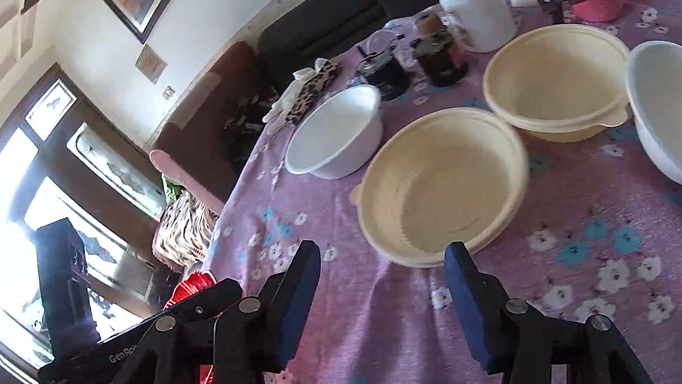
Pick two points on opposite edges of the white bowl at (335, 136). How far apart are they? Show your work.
Physical size ≈ 13.1 cm
Edge pixels: (302, 174), (380, 96)
Apparent size = sqrt((380 - 302)^2 + (174 - 96)^2) = 110 px
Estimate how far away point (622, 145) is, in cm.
19.2
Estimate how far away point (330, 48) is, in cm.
147.8
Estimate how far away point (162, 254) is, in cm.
205.1
